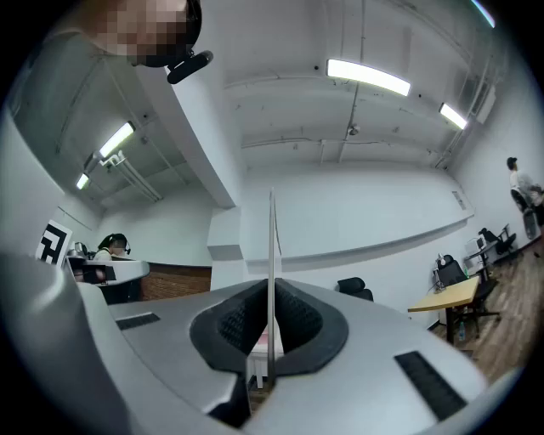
Depth-wise, which is further back, point (254, 162) or point (228, 118)?
Answer:
Point (254, 162).
what depth is point (343, 145) at
Answer:
183 centimetres.
For point (218, 198) and point (171, 163), which is farther from the camera?
Answer:
Point (171, 163).
